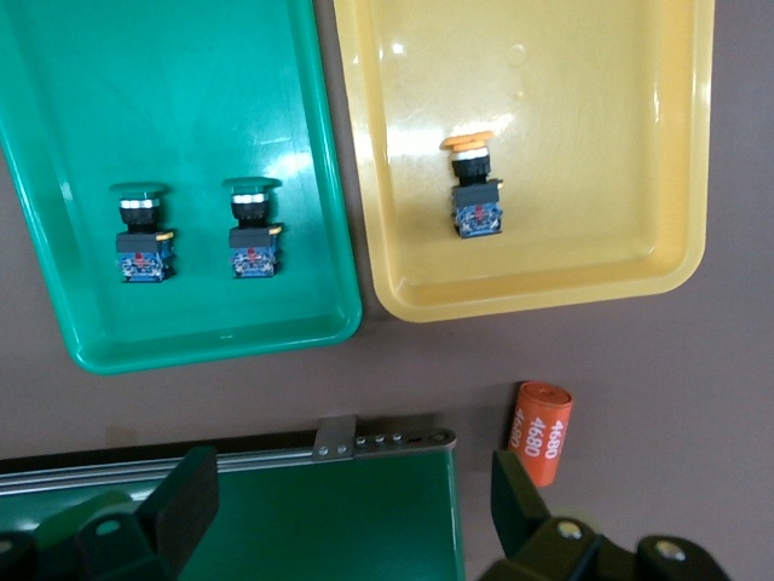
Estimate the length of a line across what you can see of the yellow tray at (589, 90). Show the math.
Real span ≈ 26.8 cm
Edge pixels: (358, 160), (706, 160)
Apparent span = 706 - 358 = 348 px
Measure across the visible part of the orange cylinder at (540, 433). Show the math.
Real span ≈ 4.4 cm
Edge pixels: (512, 427), (563, 439)
Apparent span = √((563 - 512)² + (439 - 427)²) = 52 px
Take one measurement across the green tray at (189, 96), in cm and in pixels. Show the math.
Real span ≈ 24.8 cm
Edge pixels: (18, 192), (332, 148)
Apparent span = √((332 - 18)² + (192 - 148)²) = 317 px
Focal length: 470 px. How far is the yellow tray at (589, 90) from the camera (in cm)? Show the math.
Distance from the camera = focal length × real span / apparent span = 470 × 26.8 / 348 = 36.2 cm
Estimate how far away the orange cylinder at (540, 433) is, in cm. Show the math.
Distance from the camera = focal length × real span / apparent span = 470 × 4.4 / 52 = 39.8 cm
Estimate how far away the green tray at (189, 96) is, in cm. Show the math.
Distance from the camera = focal length × real span / apparent span = 470 × 24.8 / 317 = 36.8 cm
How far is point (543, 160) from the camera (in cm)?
38.0
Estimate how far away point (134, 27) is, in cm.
35.8
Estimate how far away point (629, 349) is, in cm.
41.6
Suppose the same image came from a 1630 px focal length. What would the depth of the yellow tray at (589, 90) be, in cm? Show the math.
Distance from the camera = focal length × real span / apparent span = 1630 × 26.8 / 348 = 125.5 cm
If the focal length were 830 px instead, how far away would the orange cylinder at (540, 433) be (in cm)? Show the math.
Distance from the camera = focal length × real span / apparent span = 830 × 4.4 / 52 = 70.2 cm
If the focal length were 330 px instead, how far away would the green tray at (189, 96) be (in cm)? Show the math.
Distance from the camera = focal length × real span / apparent span = 330 × 24.8 / 317 = 25.8 cm
